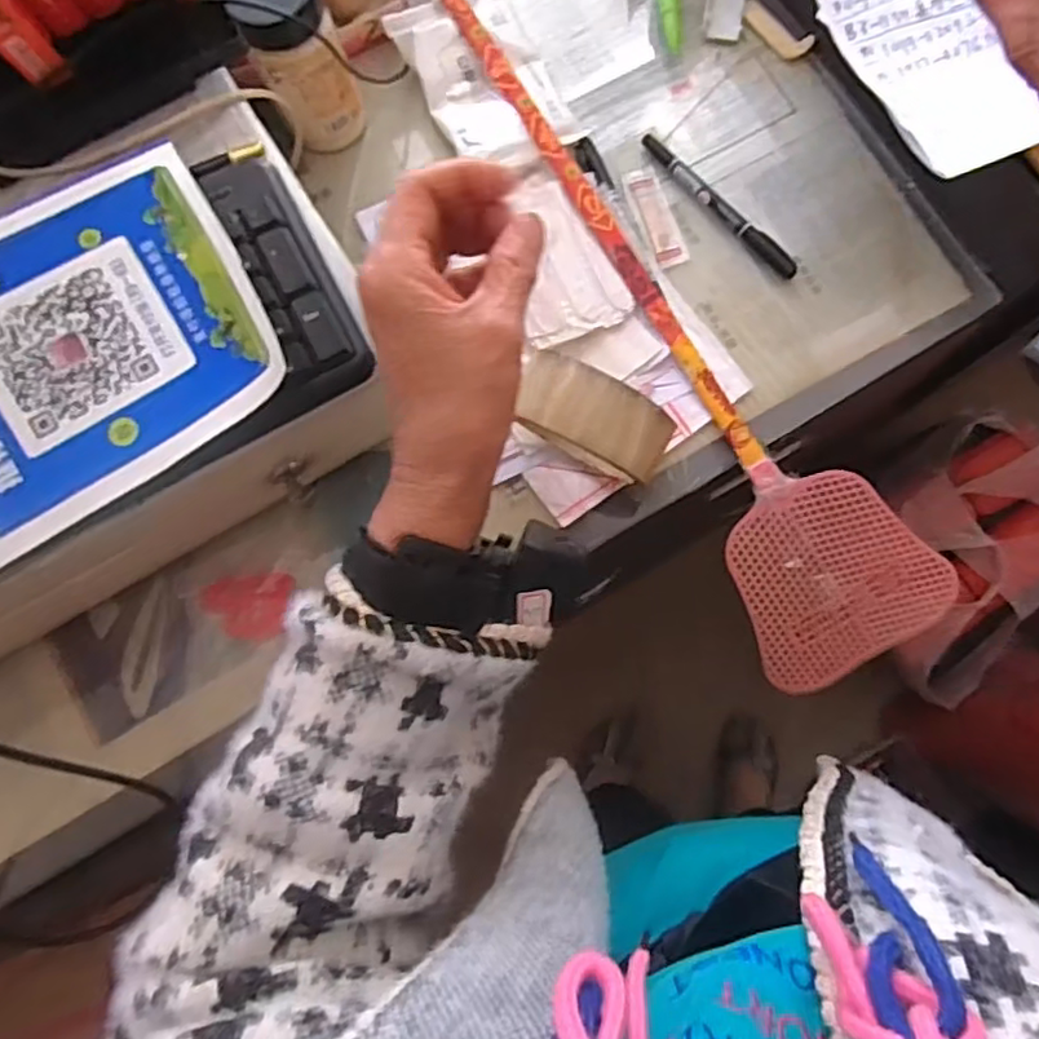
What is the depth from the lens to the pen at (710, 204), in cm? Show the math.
Edge pixels: (643, 138), (795, 277)
Actual size across the line of sight: about 13.9 cm
Size in the image = sqrt((795 - 643)^2 + (277 - 138)^2) = 206 px
Focal length: about 790 px
Depth = focal length * actual size / size in the image = 790 * 13.9 / 206 = 53.3 cm
